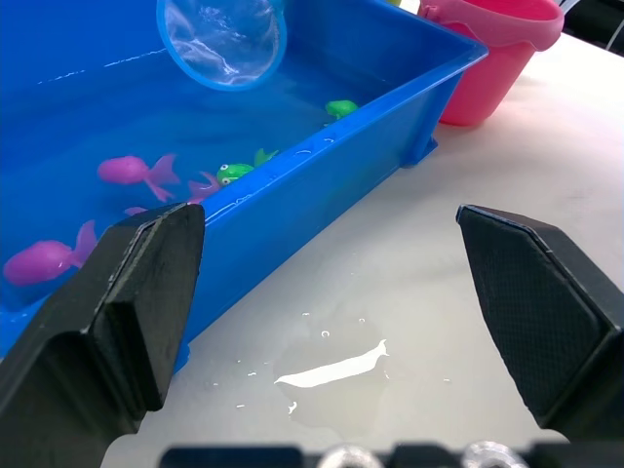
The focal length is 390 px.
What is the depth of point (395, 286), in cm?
22.0
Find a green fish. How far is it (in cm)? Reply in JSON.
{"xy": [336, 107], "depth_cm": 29.0}
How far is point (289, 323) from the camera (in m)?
0.195
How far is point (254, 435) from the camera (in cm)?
15.8
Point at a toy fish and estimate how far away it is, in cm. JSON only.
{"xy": [40, 263], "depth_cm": 16.0}
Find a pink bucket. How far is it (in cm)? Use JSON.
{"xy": [517, 28], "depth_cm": 25.1}
